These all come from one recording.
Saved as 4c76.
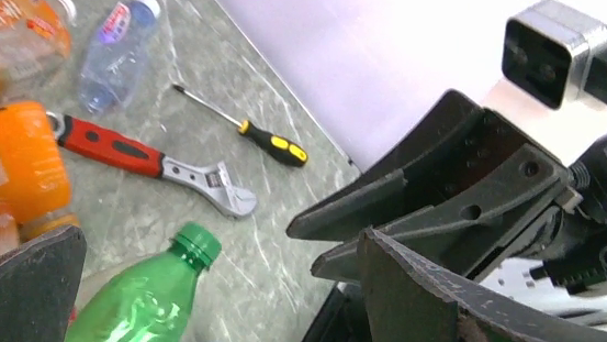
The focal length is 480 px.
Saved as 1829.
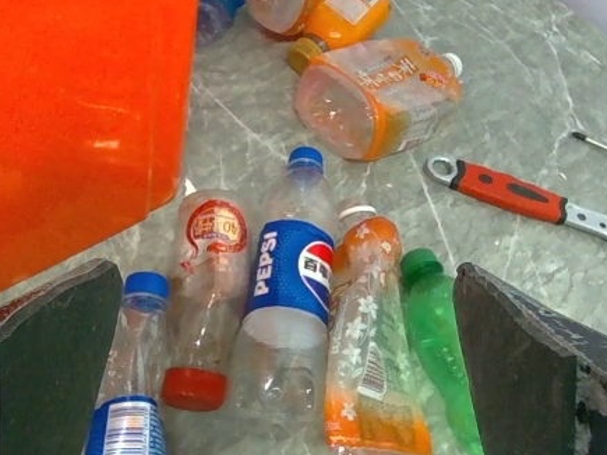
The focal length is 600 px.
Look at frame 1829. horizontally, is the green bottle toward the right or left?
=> right
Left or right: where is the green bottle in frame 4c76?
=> left
